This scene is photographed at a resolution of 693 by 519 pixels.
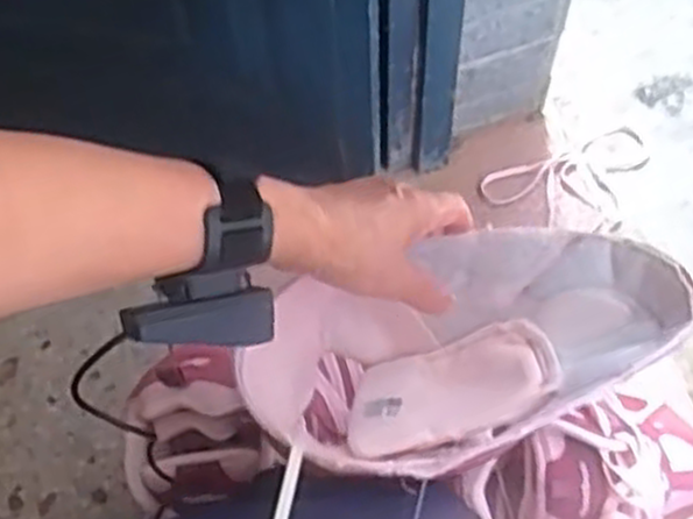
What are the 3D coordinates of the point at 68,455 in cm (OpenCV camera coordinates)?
(-27.7, 19.6, 92.3)

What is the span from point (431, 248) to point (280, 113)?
401mm

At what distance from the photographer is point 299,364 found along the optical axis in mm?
584

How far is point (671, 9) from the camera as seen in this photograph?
1305 mm

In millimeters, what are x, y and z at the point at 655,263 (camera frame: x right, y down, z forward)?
(167, 2, 507)

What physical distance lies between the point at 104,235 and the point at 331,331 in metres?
0.24

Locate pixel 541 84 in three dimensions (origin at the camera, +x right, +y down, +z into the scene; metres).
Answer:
(0.227, -0.205, 1.091)

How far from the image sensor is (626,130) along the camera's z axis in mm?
1173

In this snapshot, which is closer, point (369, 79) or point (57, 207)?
point (57, 207)

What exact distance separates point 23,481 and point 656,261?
675 millimetres

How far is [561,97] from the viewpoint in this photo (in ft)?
3.88

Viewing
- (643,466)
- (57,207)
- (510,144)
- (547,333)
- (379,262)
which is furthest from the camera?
(510,144)

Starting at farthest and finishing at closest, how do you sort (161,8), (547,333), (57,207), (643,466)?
(161,8) > (643,466) > (547,333) > (57,207)

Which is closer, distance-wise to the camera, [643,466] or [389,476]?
[389,476]

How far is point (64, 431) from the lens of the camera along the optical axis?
3.078 ft

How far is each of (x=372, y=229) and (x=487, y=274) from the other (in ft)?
0.35

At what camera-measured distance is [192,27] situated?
33.80 inches

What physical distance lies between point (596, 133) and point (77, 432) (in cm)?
70.7

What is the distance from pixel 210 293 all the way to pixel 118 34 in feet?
1.70

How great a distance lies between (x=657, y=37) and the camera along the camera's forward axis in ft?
4.14

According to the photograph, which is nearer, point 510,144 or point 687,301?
point 687,301

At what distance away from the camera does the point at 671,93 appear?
4.010 feet

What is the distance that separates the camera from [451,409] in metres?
0.54
